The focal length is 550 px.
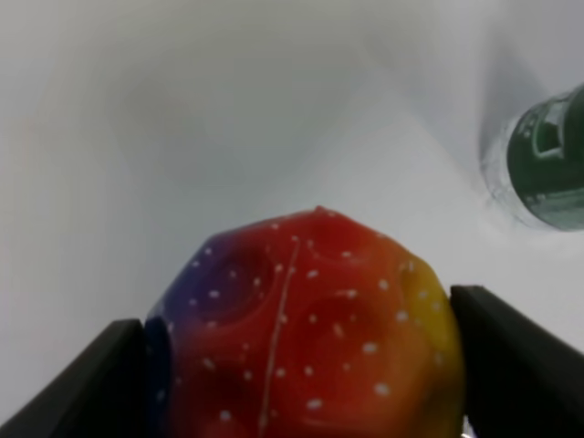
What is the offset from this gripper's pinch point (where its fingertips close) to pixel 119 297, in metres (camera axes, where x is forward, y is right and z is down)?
(0.106, -0.073, 0.002)

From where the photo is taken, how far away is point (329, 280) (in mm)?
93

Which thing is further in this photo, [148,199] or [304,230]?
[148,199]

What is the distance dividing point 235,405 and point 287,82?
0.189 meters

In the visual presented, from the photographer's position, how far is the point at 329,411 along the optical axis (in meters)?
0.082

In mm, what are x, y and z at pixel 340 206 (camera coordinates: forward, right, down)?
(248, 21, -6)

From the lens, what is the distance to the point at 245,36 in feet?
0.816

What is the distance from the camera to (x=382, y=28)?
10.22 inches

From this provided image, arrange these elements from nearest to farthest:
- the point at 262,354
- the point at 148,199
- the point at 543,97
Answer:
1. the point at 262,354
2. the point at 148,199
3. the point at 543,97

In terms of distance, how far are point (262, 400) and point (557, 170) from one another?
0.174 meters

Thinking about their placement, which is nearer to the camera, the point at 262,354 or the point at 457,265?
the point at 262,354

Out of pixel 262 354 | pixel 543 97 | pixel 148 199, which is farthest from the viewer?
pixel 543 97

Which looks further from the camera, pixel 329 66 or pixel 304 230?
pixel 329 66

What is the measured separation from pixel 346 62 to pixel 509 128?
3.12 inches

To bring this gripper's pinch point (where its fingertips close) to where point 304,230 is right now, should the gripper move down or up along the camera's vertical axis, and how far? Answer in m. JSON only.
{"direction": "up", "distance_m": 0.028}

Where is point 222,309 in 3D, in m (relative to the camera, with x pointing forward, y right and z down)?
(0.092, -0.012, 0.015)

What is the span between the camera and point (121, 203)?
9.11 inches

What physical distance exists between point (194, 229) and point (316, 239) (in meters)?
0.145

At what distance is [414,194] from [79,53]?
157 mm

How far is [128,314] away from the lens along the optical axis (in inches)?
8.91

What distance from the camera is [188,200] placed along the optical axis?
236 millimetres

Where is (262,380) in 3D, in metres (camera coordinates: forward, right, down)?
(0.083, -0.005, 0.024)

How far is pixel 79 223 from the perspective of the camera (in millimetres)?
228

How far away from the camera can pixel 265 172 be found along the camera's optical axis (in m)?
0.244

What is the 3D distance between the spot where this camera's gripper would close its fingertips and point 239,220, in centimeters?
12.5

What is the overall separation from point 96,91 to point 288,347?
185 millimetres

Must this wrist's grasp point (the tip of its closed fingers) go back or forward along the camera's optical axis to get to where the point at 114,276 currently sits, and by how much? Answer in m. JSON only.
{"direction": "forward", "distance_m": 0.107}
